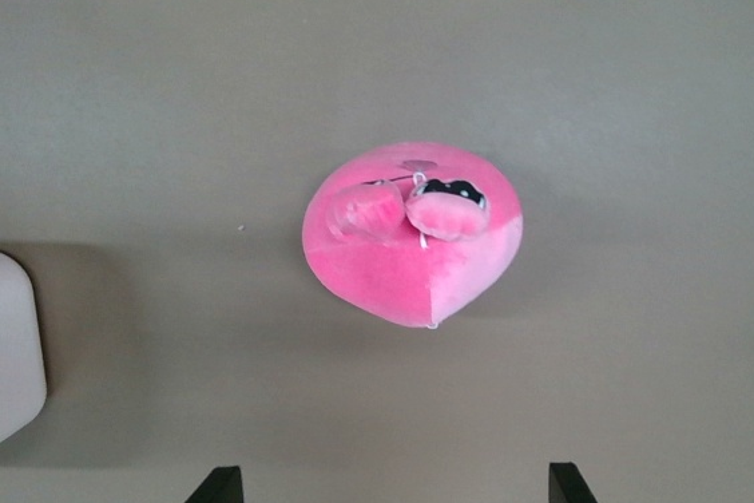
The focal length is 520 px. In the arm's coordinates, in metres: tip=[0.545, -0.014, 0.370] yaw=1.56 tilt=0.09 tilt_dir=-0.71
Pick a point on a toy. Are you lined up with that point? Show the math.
Toy: pixel (416, 248)
Spot straight below the gripper: (431, 304)
Offset right in the image ≈ -0.009 m
Offset up in the image ≈ 0.046 m
Image right, in the arm's axes = (cos(yaw), sin(yaw)) = (cos(1.56), sin(1.56)) = (0.011, 1.000)
Image up, in the arm's axes = (-sin(yaw), cos(yaw)) = (-1.000, 0.011)
Move = offset right × image right + offset up × image up = -0.009 × (0.011, 1.000) + 0.046 × (-1.000, 0.011) = (-0.046, -0.008) m
New position = tip + move = (0.545, -0.014) + (-0.046, -0.008) = (0.499, -0.022) m
Length of the move = √((-0.046)² + (-0.008)²) = 0.047 m
Lined up (within 0.02 m)? 0.047 ≥ 0.02, so no
